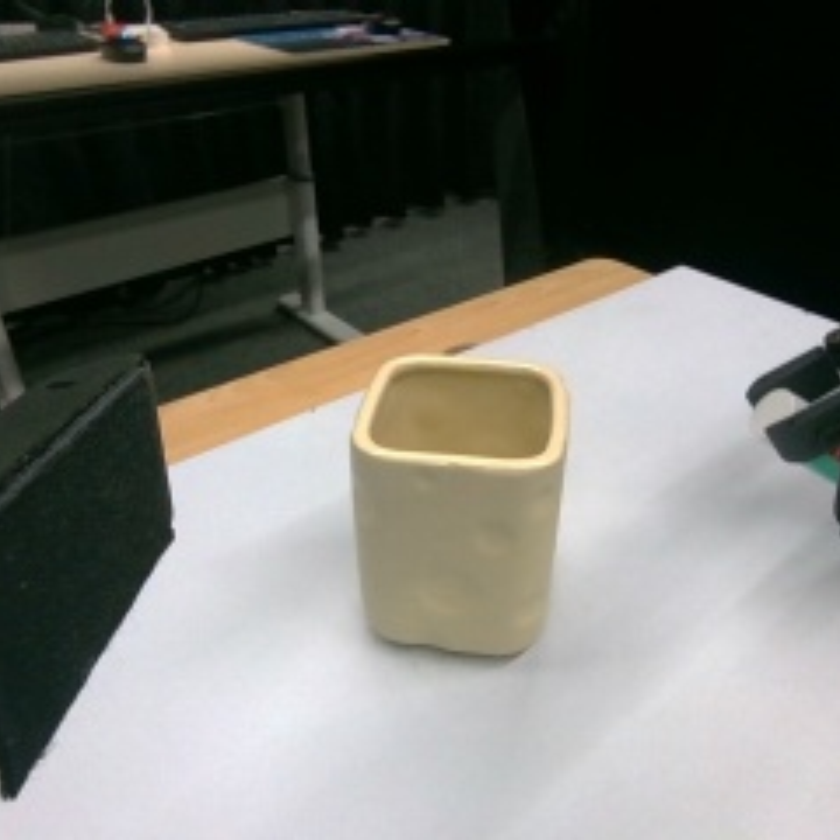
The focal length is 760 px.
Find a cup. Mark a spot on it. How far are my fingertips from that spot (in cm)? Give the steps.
Where the fingertips would meet: pixel (519, 435), depth ≈ 11.2 cm
Cup: pixel (460, 505), depth ≈ 28.4 cm
Forward = object depth - fingertip depth = 28.4 - 11.2 = 17.2 cm
Right of the fingertips ≈ -0.7 cm
Down from the fingertips ≈ 2.9 cm
Total distance = sqrt(forward^2 + right^2 + down^2) = sqrt(17.2^2 + (-0.7)^2 + 2.9^2) = 17.5 cm
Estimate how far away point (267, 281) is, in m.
2.325
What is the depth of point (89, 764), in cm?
29.4
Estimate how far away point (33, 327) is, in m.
2.058
